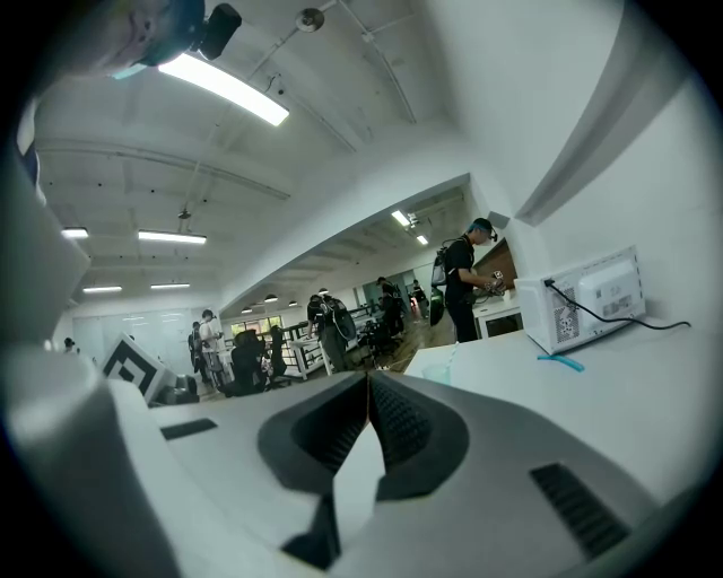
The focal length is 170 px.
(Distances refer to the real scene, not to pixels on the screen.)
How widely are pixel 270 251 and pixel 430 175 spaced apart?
3143mm

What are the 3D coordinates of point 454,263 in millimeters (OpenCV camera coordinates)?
(835, -232, 1486)

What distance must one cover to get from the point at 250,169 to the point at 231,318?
16.715 ft

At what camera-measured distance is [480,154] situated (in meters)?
1.288

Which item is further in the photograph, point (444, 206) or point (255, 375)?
point (444, 206)

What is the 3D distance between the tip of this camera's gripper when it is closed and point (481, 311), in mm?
1609

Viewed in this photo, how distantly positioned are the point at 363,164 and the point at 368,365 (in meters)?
3.246

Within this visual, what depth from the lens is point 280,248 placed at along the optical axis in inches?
118.75

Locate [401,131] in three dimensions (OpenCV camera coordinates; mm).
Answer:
(477, -2077, 1761)

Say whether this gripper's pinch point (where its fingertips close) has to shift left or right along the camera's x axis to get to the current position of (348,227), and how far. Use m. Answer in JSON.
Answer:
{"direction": "left", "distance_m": 0.224}

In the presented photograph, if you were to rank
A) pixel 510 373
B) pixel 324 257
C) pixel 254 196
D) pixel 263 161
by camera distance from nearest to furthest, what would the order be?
pixel 510 373
pixel 263 161
pixel 254 196
pixel 324 257

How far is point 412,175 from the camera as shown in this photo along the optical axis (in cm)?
176.3

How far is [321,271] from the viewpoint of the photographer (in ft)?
16.176

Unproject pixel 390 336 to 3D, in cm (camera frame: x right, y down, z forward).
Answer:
(47.4, 93.0, 317.0)

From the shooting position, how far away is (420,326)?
4849 mm

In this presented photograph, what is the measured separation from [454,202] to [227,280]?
22.339 ft

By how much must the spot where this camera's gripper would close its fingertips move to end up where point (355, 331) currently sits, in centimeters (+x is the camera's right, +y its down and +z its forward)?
(-13.5, 55.1, 224.1)

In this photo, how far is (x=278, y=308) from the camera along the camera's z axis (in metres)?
4.854

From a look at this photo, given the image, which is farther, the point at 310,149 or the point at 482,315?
the point at 310,149

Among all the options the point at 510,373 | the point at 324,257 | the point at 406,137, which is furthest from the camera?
the point at 324,257

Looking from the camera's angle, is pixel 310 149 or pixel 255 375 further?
pixel 310 149

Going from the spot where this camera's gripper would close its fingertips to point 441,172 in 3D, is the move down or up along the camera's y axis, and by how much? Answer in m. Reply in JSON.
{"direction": "up", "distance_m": 1.351}

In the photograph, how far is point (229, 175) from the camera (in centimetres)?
192.7

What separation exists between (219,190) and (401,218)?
3.814 m

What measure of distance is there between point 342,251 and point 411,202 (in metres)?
2.992

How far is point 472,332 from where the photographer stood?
4.935ft

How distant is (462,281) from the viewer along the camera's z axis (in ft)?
4.766
